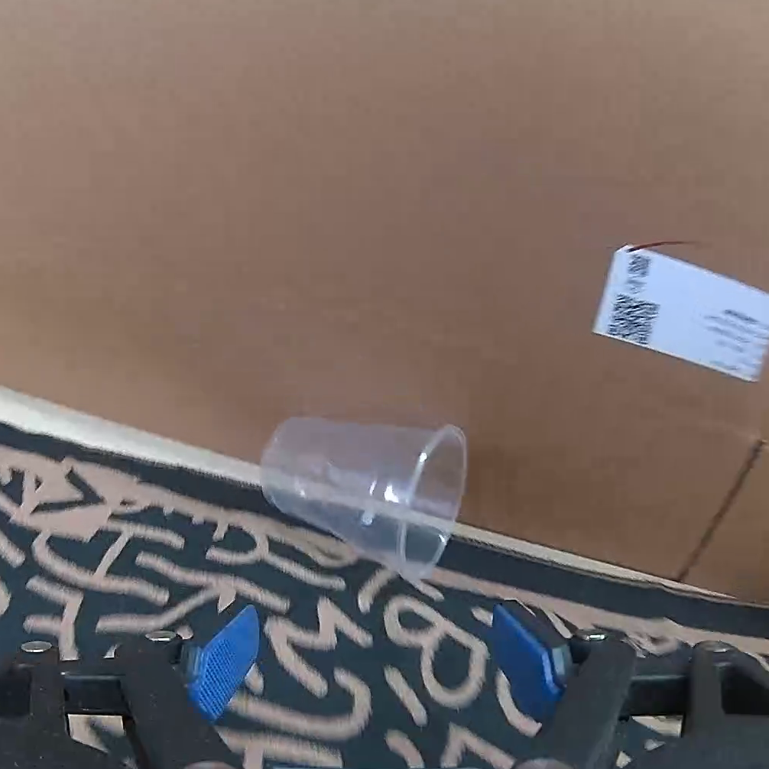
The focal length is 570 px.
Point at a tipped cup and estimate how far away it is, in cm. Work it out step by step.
Pixel: (373, 495)
Edges: (359, 550), (366, 424)
Apparent size = √((366 − 359)² + (550 − 424)²) = 126 px
Physical size ≈ 5.4 cm
Distance = focal length × physical size ÷ apparent size = 570 × 5.4 ÷ 126 = 24.4 cm
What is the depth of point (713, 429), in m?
0.22
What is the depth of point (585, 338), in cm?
21.1
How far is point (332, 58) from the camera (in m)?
0.17
